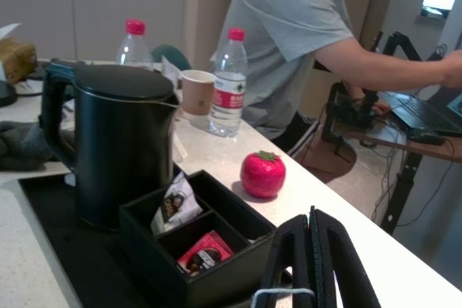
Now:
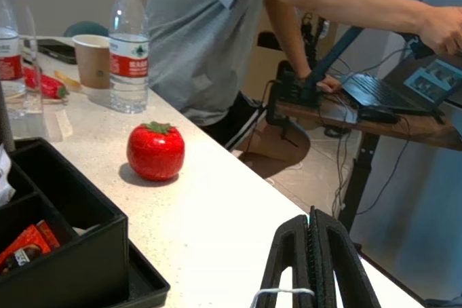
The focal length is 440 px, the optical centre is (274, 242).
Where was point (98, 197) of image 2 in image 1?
[255, 215]
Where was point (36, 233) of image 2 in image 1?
[211, 240]
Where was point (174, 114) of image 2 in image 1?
[259, 137]
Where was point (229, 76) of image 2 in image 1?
[292, 100]
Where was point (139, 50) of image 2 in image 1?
[239, 87]
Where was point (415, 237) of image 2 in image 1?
[450, 247]
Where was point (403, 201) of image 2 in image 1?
[440, 214]
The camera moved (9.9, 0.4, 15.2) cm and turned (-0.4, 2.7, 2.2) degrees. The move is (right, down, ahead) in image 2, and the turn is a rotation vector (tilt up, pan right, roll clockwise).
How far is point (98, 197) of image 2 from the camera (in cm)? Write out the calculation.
Match in image 1: (255, 215)
Lens distortion: small
Corrected for the turn = (255, 215) rotated by (0.4, -2.7, -2.2) degrees = (233, 213)
Shift in x = 233 − 98 = 135 px
Pixels from centre = 233 − 274 = -41 px
Depth = (focal length × move right − pixels from centre × move ahead) / shift = (440 × 9.9 − (-41) × 15.2) / 135 = (4356 − (-623.2)) / 135 = 4979.2 / 135 = 36.9 cm
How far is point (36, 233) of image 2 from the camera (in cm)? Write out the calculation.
Match in image 1: (211, 240)
Lens distortion: small
Corrected for the turn = (211, 240) rotated by (0.4, -2.7, -2.2) degrees = (190, 240)
Shift in x = 190 − 36 = 154 px
Pixels from centre = 190 − 274 = -84 px
Depth = (focal length × move right − pixels from centre × move ahead) / shift = (440 × 9.9 − (-84) × 15.2) / 154 = (4356 − (-1276.8)) / 154 = 5632.8 / 154 = 36.6 cm
